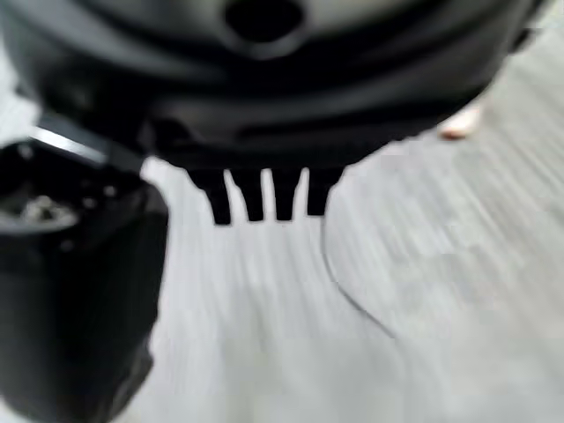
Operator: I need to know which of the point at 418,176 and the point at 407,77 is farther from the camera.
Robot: the point at 418,176
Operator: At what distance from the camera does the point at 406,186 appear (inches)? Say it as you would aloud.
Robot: twenty-eight inches
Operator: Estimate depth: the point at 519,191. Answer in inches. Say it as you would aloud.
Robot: twenty-six inches
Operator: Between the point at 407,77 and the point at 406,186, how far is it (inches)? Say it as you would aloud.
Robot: twenty-nine inches
